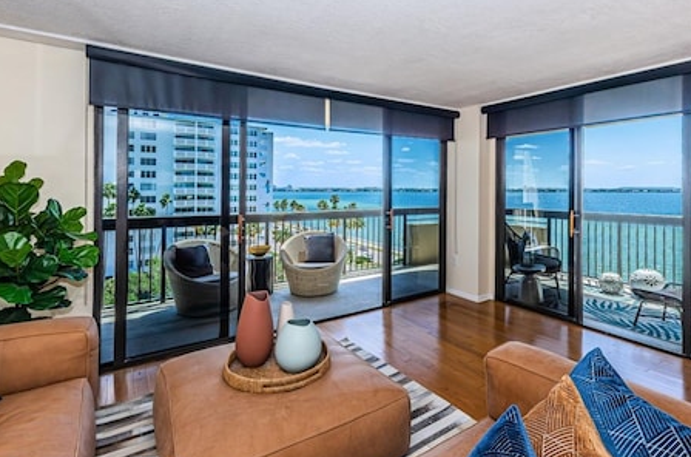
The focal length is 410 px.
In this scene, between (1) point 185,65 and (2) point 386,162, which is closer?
(1) point 185,65

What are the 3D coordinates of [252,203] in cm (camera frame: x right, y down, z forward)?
(-80, -21, 380)

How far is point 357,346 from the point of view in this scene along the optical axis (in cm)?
340

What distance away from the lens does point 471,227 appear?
4731mm

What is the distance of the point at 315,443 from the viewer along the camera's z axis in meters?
1.51

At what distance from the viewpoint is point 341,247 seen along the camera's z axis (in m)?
5.00

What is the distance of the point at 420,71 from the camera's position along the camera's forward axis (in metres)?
3.43

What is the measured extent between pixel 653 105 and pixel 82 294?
450cm

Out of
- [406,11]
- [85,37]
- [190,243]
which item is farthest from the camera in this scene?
[190,243]

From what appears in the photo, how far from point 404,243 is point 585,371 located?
3.71m

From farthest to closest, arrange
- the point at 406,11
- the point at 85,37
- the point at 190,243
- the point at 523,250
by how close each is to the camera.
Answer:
the point at 523,250 → the point at 190,243 → the point at 85,37 → the point at 406,11

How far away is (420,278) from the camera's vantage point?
16.4 feet

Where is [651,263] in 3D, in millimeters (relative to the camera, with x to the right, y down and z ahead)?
(2677, 305, 3317)

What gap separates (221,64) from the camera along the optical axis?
11.0ft

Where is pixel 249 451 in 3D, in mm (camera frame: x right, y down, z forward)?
(-327, 777, 1424)

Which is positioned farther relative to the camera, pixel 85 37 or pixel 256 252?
pixel 256 252

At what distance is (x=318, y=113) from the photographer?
12.8 ft

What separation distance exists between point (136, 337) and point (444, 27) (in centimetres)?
310

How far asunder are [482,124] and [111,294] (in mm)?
3921

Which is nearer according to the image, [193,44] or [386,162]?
[193,44]

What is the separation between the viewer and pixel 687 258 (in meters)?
2.95

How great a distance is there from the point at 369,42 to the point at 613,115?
2.18 meters

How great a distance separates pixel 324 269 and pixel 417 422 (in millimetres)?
2728
